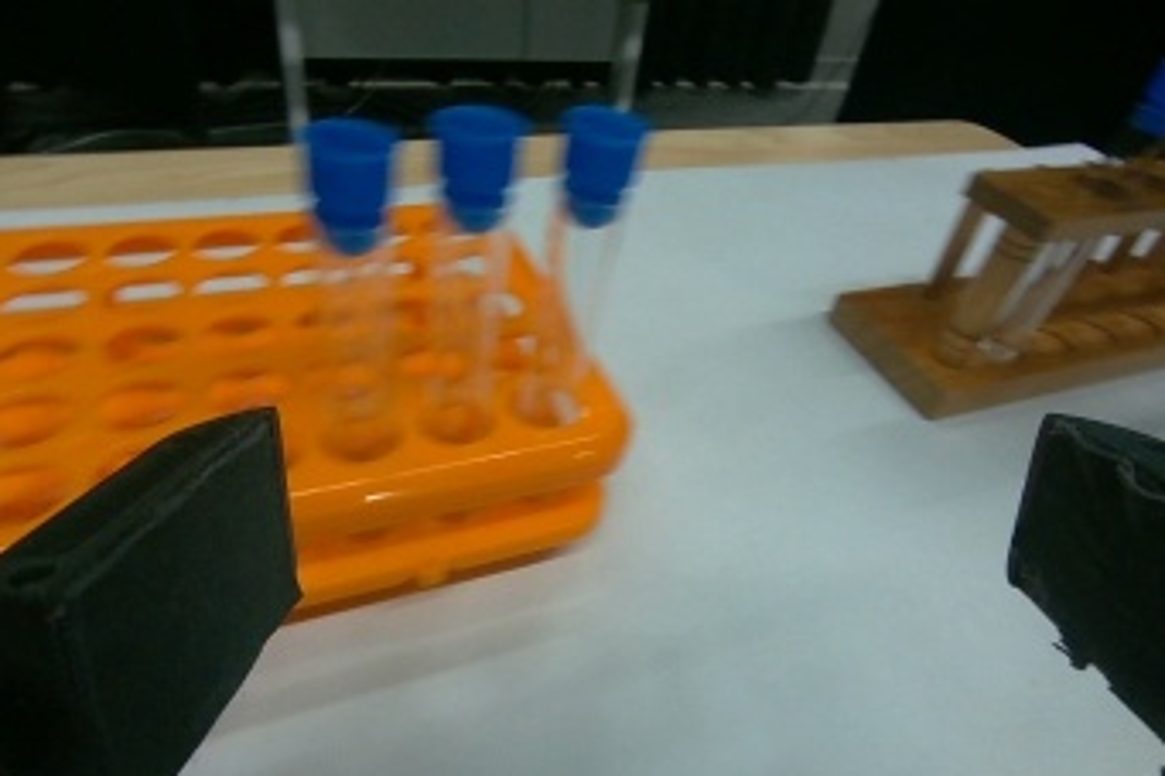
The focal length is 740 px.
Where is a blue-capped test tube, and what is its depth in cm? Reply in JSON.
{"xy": [353, 145], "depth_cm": 12.4}
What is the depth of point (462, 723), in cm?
17.4
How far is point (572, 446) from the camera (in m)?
0.180
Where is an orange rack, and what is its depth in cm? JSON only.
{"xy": [66, 340], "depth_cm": 18.0}
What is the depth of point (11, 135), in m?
1.582
